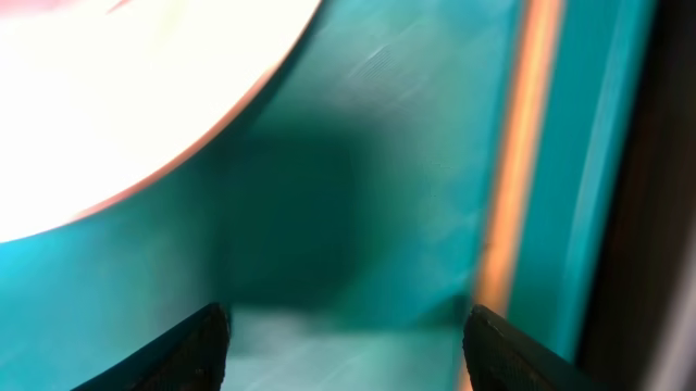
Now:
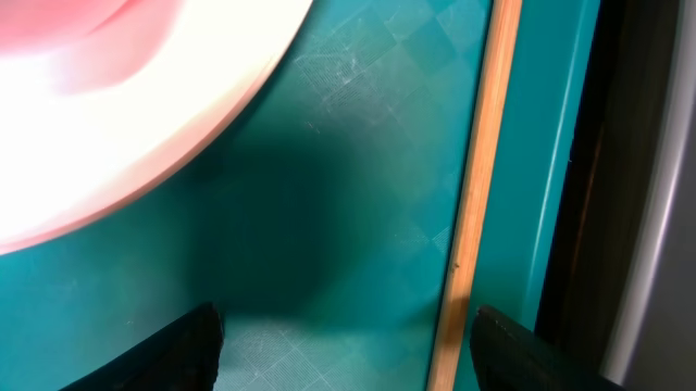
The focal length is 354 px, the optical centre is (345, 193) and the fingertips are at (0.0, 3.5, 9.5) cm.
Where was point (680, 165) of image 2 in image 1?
out of view
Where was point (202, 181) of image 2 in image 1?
[224, 163]
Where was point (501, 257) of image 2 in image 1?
[538, 245]
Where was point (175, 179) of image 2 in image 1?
[194, 162]
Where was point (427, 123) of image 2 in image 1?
[458, 95]
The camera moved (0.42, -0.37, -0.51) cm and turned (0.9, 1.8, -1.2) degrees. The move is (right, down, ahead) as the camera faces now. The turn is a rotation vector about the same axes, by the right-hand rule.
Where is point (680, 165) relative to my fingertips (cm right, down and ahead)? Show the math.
Same point in image 1: out of view, so can't triangulate
Depth by eye ~ 7.6 cm
Right of the camera = (x - centre x) * depth / focal length = (680 - 345) * 7.6 / 354 = 7.2 cm
Down from the camera = (y - centre y) * depth / focal length = (165 - 193) * 7.6 / 354 = -0.6 cm
From the fingertips = (right, down, depth) - fingertips = (7.2, -0.6, 7.6) - (0.0, 3.5, 9.5) = (7.2, -4.1, -1.9) cm
Between the fingers? no
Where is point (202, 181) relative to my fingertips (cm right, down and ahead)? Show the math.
Same point in image 1: (224, 163)
Lens distortion: small
Without the rotation = (224, 163) rotated by (-0.9, -1.8, 1.2) degrees = (212, 166)
Parallax in y = 166 - 181 = -15 px
Pixels from centre = 166 - 193 = -27 px
Depth = (focal length * move down - pixels from centre * move ahead) / parallax = (354 * (-0.37) - (-27) * (-0.51)) / (-15) = (-130.98 - 13.77) / (-15) = -144.75 / (-15) = 9.7 cm
Right of the camera = (x - centre x) * depth / focal length = (202 - 345) * 9.7 / 354 = -3.9 cm
Down from the camera = (y - centre y) * depth / focal length = (181 - 193) * 9.7 / 354 = -0.3 cm
From the fingertips = (right, down, depth) - fingertips = (-3.9, -0.3, 9.7) - (0.0, 3.5, 9.5) = (-3.9, -3.8, 0.2) cm
Between the fingers? no
